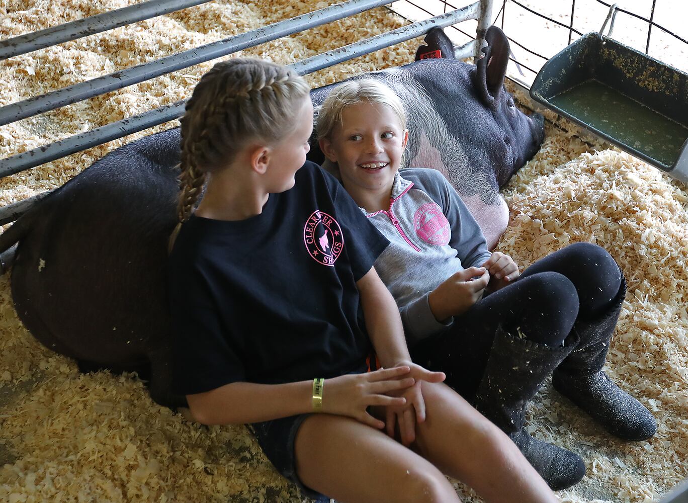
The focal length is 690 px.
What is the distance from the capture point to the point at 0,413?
173cm

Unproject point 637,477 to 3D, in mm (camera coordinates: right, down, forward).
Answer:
(687, 528, 1616)

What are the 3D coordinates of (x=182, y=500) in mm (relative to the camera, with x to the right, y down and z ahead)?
(-355, 548, 1522)

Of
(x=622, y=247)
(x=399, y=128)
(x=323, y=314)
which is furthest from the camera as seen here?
(x=622, y=247)

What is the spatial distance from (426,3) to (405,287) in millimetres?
2915

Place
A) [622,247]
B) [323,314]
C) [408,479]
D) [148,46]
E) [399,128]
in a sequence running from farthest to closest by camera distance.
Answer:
[148,46] → [622,247] → [399,128] → [323,314] → [408,479]

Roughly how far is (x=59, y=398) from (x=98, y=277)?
0.35 m

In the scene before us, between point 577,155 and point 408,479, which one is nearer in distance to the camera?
point 408,479

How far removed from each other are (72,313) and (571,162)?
5.56 ft

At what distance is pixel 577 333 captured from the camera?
148 centimetres

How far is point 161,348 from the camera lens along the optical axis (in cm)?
168

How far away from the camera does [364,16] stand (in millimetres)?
3531

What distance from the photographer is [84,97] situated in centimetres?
186

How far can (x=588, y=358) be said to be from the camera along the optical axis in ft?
5.31

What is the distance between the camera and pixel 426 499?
1.16 metres

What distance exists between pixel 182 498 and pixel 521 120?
1.81 meters

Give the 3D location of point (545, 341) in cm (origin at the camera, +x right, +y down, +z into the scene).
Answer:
(40, 18, 138)

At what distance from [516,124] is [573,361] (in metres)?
1.17

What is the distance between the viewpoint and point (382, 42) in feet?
8.18

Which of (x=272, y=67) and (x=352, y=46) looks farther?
(x=352, y=46)

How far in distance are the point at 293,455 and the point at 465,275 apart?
20.5 inches

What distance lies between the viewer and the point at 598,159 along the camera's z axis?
230 cm
